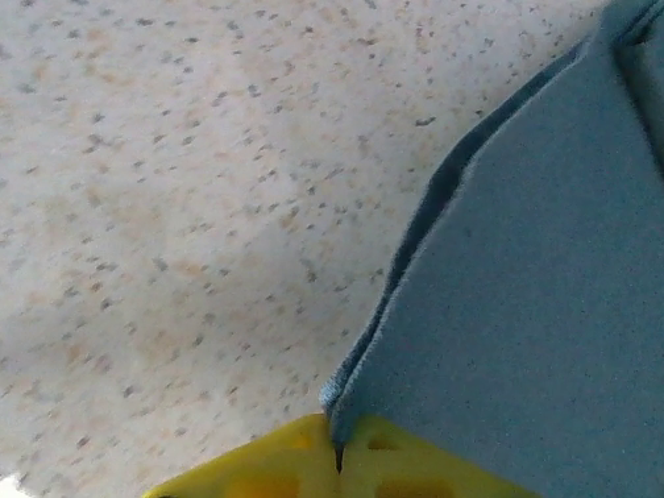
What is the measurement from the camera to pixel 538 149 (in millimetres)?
191

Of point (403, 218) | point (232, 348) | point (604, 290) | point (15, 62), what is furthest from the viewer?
point (604, 290)

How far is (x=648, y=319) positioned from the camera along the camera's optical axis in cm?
21.7

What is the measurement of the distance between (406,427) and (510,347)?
5.0 centimetres

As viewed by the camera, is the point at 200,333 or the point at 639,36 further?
the point at 639,36

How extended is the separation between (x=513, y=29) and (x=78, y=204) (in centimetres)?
16.0

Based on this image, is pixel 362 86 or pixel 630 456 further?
pixel 630 456

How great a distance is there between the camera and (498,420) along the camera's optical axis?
0.623ft

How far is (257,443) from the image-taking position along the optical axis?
79 mm

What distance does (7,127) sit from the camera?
0.422 ft

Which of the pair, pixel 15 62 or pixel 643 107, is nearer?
pixel 15 62

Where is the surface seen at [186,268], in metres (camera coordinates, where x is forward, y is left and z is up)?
(0.147, 0.042, -0.006)

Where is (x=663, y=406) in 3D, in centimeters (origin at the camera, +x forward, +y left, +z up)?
(22.0, -14.5, -6.9)

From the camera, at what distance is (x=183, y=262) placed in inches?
5.79

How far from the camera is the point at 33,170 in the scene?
13.1 cm

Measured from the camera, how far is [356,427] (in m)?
0.084

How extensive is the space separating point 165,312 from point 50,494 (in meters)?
0.057

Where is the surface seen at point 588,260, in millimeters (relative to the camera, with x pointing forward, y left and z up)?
(203, -102, -4)

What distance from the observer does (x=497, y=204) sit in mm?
185

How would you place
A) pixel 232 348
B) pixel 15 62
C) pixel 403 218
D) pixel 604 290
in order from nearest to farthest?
pixel 15 62 < pixel 232 348 < pixel 403 218 < pixel 604 290

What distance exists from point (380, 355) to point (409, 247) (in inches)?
1.49

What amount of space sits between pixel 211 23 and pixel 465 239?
108 mm

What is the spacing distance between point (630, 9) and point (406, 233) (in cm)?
13.7
